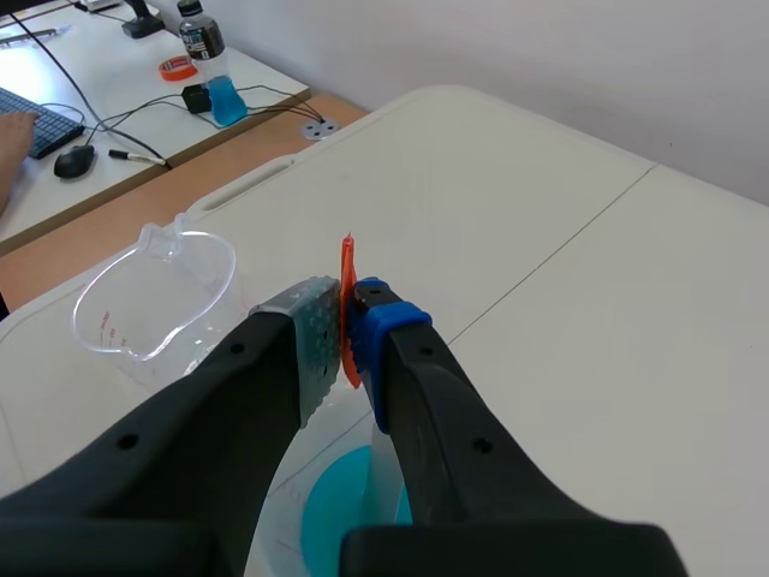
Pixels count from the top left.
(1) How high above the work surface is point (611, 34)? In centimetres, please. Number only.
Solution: 3.5
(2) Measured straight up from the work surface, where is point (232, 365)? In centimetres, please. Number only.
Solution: 20.7
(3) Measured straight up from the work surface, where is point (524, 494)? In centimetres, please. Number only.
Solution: 21.5
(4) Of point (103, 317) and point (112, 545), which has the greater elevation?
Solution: point (112, 545)
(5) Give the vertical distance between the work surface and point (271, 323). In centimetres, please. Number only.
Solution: 19.8
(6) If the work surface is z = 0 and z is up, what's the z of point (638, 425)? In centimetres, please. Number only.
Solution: 0.0
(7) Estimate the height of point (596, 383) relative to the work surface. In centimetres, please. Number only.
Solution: 0.0
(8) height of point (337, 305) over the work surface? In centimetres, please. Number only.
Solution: 17.7
